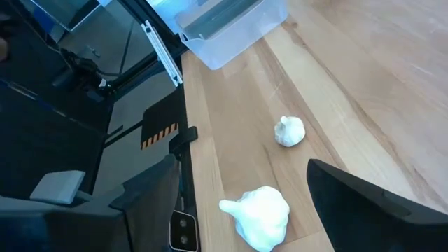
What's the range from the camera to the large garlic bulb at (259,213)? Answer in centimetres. The large garlic bulb at (259,213) sits about 20.2 cm away.
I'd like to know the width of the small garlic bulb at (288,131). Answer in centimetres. It's about 3.5 cm across.
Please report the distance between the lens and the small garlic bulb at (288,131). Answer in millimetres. I'd say 257 mm.
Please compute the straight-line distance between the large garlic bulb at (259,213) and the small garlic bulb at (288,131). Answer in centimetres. The distance is about 9.9 cm.
